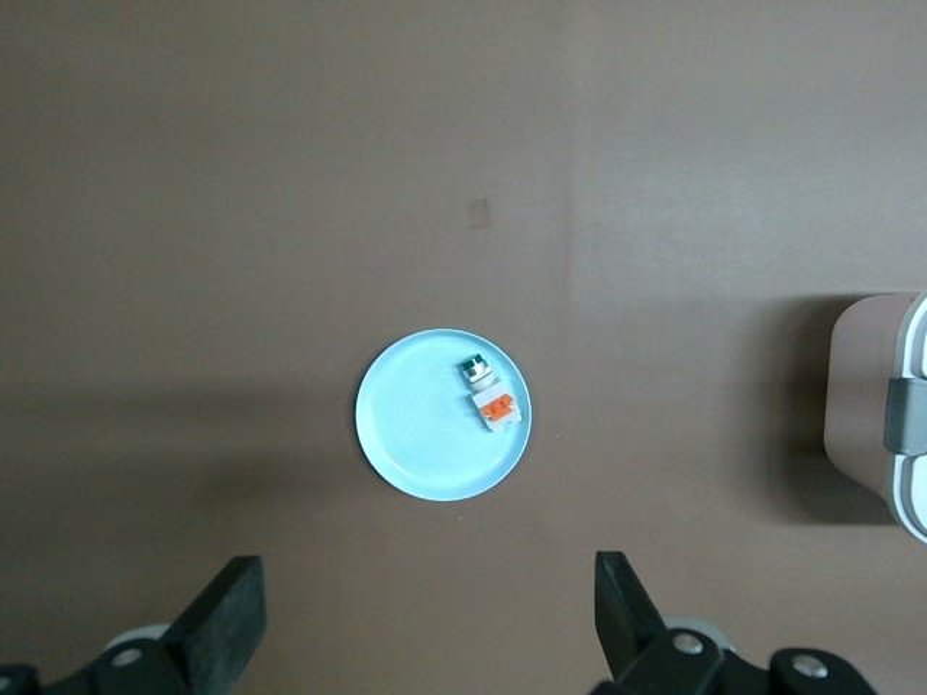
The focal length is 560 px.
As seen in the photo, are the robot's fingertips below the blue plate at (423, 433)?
yes
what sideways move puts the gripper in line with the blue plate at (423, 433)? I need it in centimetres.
3.9 cm left
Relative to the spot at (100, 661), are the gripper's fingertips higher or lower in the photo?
higher
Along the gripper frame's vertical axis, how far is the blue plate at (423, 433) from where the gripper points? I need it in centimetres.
6.2 cm down
